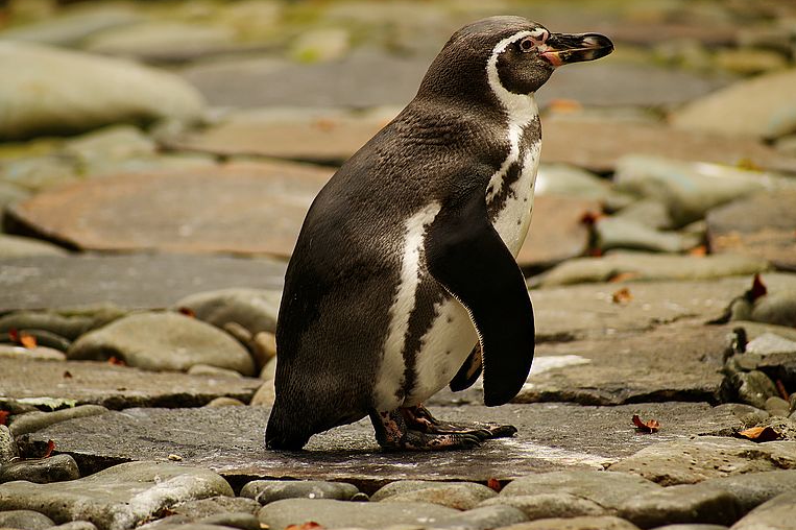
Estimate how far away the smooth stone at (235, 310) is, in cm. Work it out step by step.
Edge pixels: (174, 306), (278, 312)
Physical size ≈ 37.8 cm
Apparent size = √((278 - 174)² + (312 - 306)²) = 104 px
Focal length ≈ 2660 px
Distance = focal length × physical size / apparent size = 2660 × 37.8 / 104 = 966.8 cm
